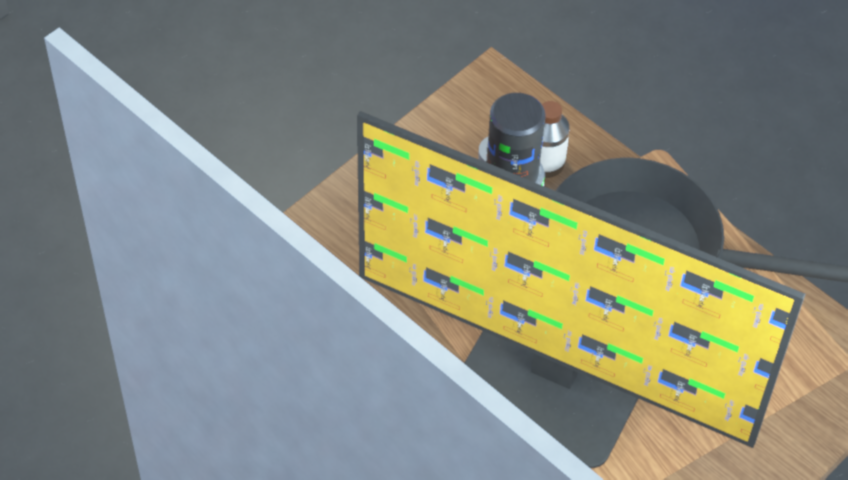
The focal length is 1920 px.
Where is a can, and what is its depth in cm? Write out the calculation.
Pixel: (516, 134)
Endpoints: (488, 133), (542, 139)
Size in pixels = √((542 - 488)² + (139 - 133)²) = 54 px
Physical size ≈ 6.4 cm
Depth = focal length × physical size / size in pixels = 1920 × 6.4 / 54 = 227.6 cm
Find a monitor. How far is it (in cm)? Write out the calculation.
Pixel: (569, 296)
Endpoints: (359, 242), (766, 409)
Size in pixels = √((766 - 359)² + (409 - 242)²) = 440 px
Physical size ≈ 53.9 cm
Depth = focal length × physical size / size in pixels = 1920 × 53.9 / 440 = 235.2 cm
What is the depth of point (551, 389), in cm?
244.2
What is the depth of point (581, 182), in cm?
260.4
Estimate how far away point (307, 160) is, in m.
3.427
